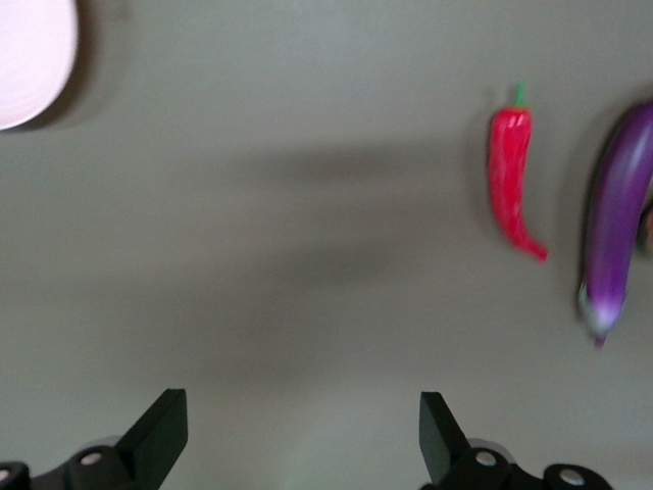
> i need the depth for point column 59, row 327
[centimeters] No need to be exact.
43 cm.
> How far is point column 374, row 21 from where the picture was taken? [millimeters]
322 mm.
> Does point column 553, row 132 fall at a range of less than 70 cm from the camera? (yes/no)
Yes.
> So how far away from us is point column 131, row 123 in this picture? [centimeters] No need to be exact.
35 cm.
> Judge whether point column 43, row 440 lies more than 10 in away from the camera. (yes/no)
Yes.
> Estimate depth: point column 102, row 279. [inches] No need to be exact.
16 in.
